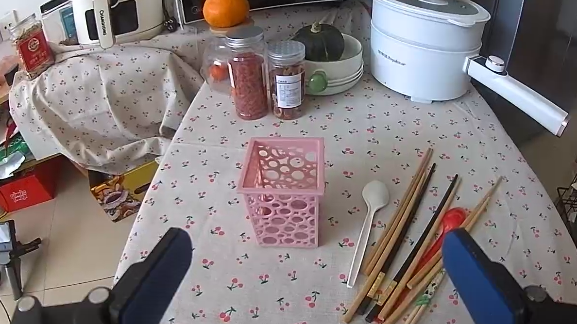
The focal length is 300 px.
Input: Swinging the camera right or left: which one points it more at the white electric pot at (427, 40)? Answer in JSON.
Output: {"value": "right"}
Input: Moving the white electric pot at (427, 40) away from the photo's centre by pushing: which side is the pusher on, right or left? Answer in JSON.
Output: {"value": "left"}
